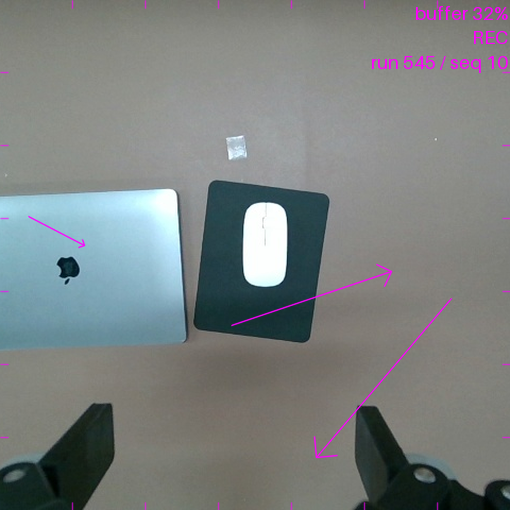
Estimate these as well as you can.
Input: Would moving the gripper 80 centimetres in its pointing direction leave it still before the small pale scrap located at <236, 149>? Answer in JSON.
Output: {"answer": false}
